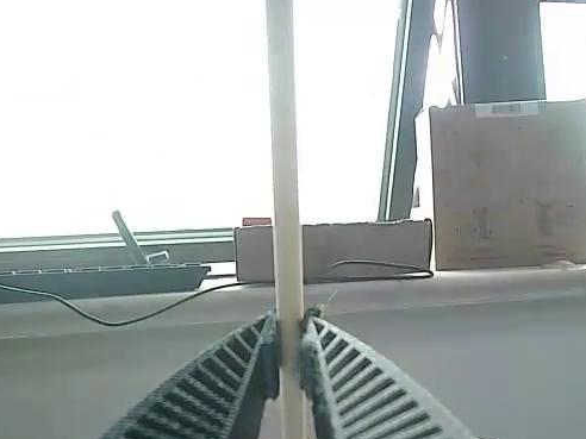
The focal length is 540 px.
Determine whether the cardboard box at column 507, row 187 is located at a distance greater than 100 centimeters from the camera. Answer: no
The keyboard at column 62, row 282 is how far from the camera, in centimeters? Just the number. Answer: 45.0
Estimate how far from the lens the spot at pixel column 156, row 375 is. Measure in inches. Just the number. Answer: 19.2
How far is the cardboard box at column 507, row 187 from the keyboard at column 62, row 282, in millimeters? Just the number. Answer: 463
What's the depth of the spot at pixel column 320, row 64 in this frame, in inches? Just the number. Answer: 36.5
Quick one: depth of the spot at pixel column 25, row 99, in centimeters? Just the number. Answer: 80.8
